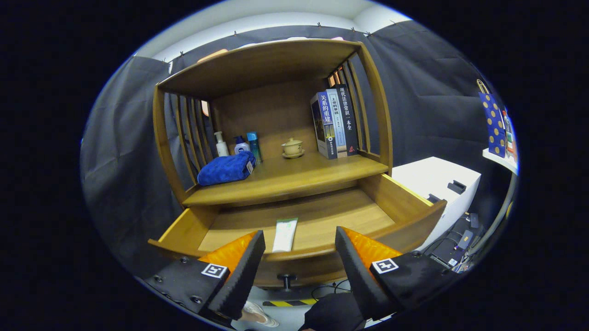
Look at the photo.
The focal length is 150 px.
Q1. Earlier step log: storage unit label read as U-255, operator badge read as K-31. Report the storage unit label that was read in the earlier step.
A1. U-255

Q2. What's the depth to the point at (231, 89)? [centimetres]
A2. 55.4 centimeters.

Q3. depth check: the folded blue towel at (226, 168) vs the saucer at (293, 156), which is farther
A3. The saucer.

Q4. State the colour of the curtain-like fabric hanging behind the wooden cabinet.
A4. The fabric is dark grey.

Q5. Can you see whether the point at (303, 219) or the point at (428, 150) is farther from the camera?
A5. The point at (428, 150).

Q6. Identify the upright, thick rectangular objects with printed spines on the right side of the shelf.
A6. They are books.

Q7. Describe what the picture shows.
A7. A fisheye view shows a two-jawed gripper in front of a wooden cabinet with an open drawer, with books, bottles, a lidded bowl and a blue cloth on the shelf above.

